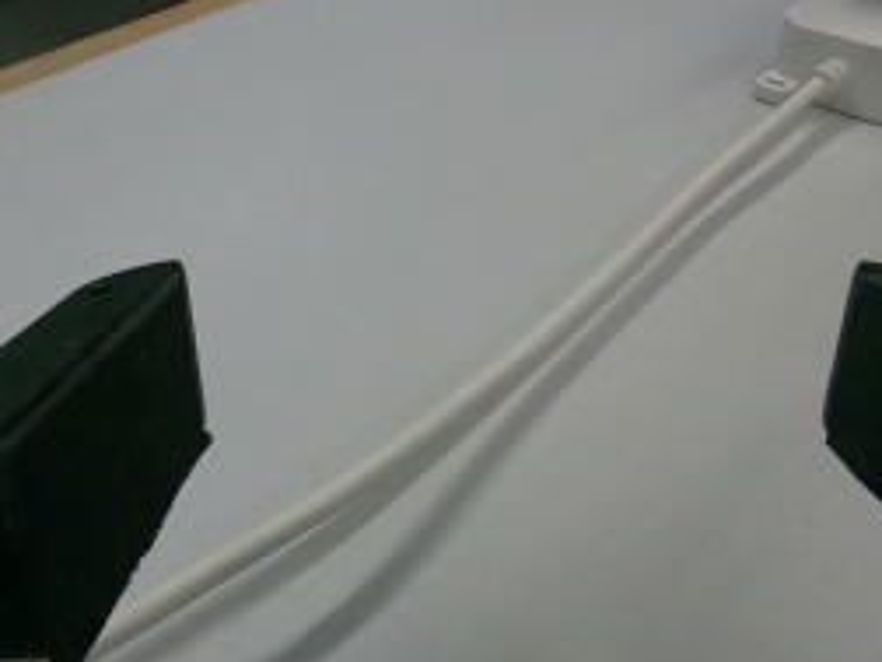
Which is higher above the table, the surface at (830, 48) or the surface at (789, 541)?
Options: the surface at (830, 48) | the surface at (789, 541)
the surface at (830, 48)
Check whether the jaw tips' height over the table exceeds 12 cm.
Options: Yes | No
No
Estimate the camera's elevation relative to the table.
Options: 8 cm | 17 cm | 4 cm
17 cm
